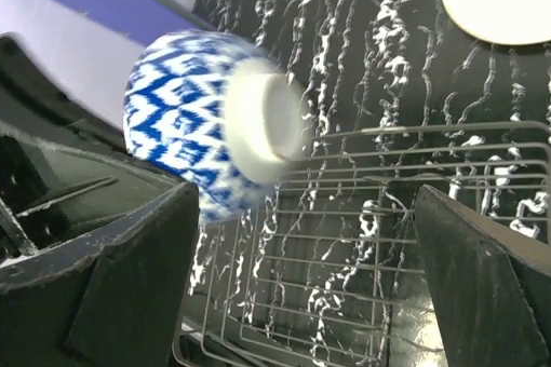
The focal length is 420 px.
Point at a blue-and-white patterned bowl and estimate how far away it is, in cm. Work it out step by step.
Location: (211, 124)
Edges: (145, 50), (277, 182)
Apparent size = √((277 - 145)² + (182 - 50)²) = 187 px
Real size ≈ 9.5 cm
Distance from the camera = focal length · real size / apparent size = 420 · 9.5 / 187 = 21.3 cm
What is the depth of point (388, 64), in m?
0.557
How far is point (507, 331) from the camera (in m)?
0.079
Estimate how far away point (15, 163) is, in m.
0.191
